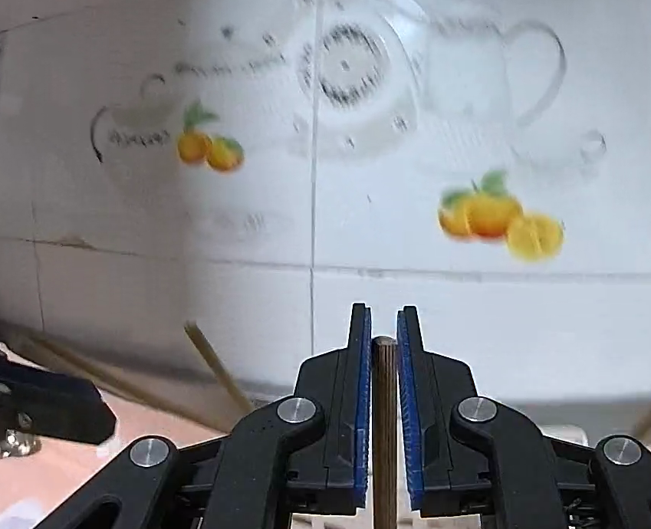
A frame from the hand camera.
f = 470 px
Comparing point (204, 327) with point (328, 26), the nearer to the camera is point (328, 26).
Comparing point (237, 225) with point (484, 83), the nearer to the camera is point (484, 83).
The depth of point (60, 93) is 41.6 centimeters.
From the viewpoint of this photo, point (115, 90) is 39.9 centimeters away.
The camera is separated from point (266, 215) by 38.5 centimeters.
